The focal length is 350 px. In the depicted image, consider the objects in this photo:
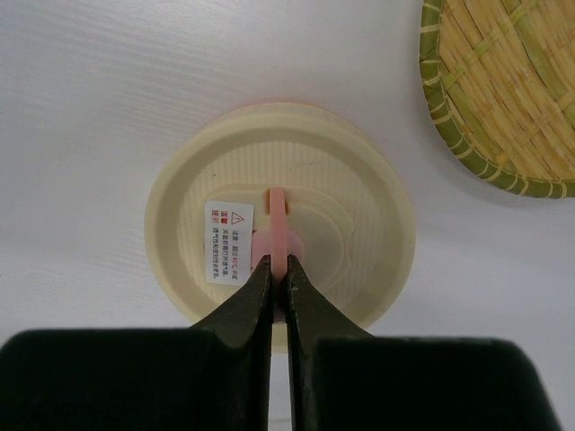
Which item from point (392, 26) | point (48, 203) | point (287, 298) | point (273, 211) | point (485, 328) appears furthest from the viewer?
point (485, 328)

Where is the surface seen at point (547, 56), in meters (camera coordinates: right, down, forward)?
(0.132, -0.082, 0.176)

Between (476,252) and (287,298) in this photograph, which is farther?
(476,252)

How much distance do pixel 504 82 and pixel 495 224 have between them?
9.0cm

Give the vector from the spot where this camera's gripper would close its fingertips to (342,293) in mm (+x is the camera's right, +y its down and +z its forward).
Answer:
(29, 14, 10)

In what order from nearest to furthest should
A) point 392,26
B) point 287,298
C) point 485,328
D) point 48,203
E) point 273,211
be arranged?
point 287,298 < point 273,211 < point 392,26 < point 48,203 < point 485,328

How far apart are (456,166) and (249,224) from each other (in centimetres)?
13.5

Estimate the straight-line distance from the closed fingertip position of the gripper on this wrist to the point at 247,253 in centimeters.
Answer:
1.4

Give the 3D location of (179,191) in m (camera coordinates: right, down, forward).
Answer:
(-0.044, -0.011, 0.143)

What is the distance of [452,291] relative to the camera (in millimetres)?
243

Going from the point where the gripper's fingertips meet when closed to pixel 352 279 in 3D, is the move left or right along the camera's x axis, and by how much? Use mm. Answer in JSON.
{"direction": "right", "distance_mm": 33}

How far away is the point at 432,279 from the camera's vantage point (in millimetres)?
239

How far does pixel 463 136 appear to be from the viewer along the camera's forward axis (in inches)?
7.10

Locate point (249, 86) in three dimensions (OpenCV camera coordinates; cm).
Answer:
(-2.0, -6.9, 18.4)

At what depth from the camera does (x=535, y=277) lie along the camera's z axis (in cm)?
24.2

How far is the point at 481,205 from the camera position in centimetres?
21.7

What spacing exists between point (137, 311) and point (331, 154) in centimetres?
18.2

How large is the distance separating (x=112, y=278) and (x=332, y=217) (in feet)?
0.533

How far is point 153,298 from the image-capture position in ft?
0.777

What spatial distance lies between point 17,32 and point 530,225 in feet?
1.011

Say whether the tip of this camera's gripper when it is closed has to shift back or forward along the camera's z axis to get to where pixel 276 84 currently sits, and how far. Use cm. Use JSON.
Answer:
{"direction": "forward", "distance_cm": 3.5}

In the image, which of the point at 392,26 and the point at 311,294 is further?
the point at 392,26

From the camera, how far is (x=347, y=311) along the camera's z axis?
0.161 metres

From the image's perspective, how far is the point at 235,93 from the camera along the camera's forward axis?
0.607 feet

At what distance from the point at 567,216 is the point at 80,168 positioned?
299mm

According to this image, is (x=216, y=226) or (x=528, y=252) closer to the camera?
(x=216, y=226)

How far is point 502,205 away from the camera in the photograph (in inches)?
8.57
